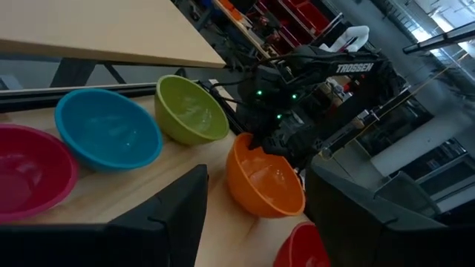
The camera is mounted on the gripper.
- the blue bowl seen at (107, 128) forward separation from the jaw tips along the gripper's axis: 0.288 metres
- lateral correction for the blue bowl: left: 0.234 metres
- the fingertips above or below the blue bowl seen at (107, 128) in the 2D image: below
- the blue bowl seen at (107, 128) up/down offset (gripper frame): down: 0.072 metres
